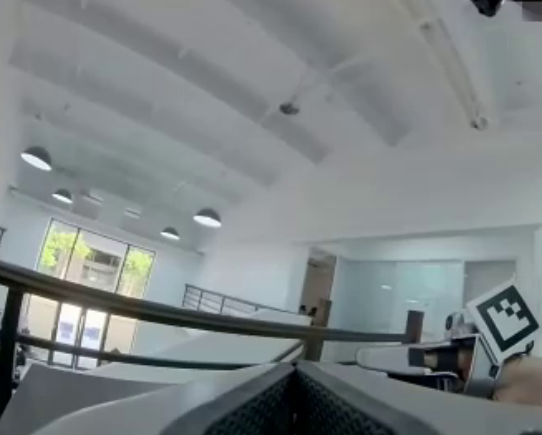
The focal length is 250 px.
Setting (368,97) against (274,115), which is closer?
(368,97)

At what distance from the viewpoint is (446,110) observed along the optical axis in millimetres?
2616

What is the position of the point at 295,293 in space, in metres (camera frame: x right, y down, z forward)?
(0.466, 1.452, 4.654)

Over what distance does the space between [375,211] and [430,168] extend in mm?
947

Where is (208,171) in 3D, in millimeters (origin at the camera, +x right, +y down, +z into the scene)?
(-1446, -1050, 5716)

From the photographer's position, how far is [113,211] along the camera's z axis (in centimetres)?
631.7

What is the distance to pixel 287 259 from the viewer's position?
4.753 m

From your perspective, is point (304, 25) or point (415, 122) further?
point (415, 122)

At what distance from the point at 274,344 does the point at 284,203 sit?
9.189 ft

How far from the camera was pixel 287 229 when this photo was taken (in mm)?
4692

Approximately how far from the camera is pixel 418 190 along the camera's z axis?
2921 millimetres

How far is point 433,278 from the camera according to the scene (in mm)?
4114

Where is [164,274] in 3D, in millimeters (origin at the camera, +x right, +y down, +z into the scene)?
(-3073, 1608, 6909)

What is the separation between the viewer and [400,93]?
2.712 m

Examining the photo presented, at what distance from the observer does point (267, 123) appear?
12.826 ft

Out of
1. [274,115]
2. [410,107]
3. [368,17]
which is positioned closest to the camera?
[368,17]

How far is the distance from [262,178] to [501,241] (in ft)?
15.765

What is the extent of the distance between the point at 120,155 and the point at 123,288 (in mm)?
3627

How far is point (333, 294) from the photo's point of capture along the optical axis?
5396 millimetres

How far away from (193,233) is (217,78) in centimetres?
498.6

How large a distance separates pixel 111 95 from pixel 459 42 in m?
5.126

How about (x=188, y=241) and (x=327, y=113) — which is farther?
(x=188, y=241)

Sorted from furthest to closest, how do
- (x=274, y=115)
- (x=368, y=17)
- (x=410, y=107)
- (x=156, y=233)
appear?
(x=156, y=233)
(x=274, y=115)
(x=410, y=107)
(x=368, y=17)
